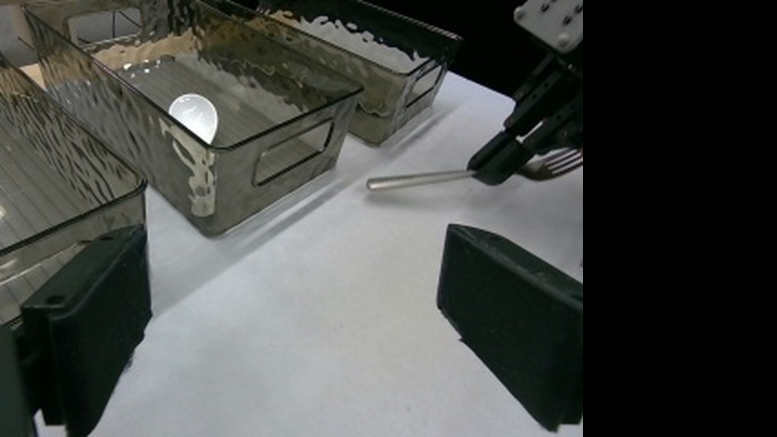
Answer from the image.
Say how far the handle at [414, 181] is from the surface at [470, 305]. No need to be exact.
26 cm
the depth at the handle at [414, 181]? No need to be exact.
33 cm
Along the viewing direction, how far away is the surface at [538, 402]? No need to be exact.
7 cm
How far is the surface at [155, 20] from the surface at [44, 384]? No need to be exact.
44 cm
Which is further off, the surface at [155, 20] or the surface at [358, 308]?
the surface at [155, 20]
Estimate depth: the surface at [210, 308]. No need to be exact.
24 cm
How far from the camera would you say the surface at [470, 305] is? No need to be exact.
9 cm
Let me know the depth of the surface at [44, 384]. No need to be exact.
6 cm
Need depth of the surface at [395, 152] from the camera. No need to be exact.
40 cm
